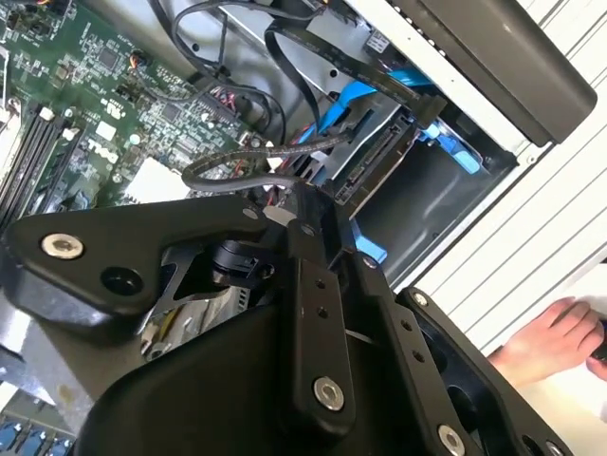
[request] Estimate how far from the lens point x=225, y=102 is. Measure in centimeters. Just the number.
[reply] 31.5
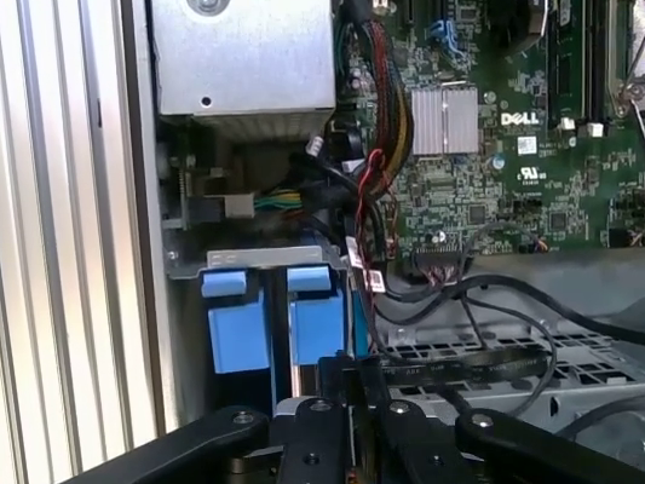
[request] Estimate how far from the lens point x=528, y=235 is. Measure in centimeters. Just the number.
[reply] 33.5
